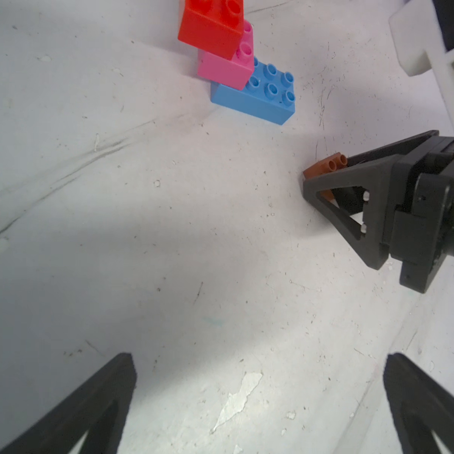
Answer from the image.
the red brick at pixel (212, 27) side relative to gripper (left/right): Left.
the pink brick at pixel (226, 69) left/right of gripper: Left.
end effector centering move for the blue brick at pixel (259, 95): 0.002 metres left, then 0.082 metres up.
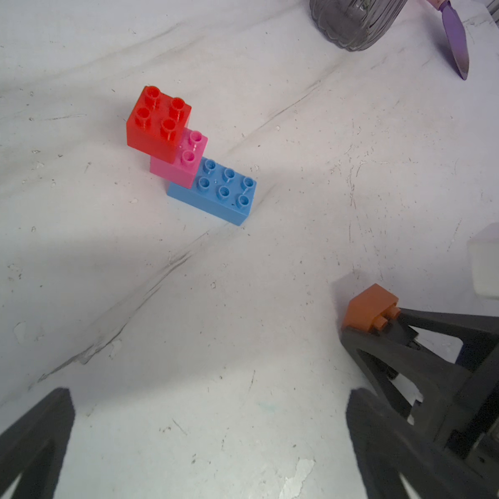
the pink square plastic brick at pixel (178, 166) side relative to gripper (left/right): Left.
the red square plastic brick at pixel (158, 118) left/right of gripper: Left.
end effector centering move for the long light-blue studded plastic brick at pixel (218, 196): 0.004 metres right, then 0.025 metres up.
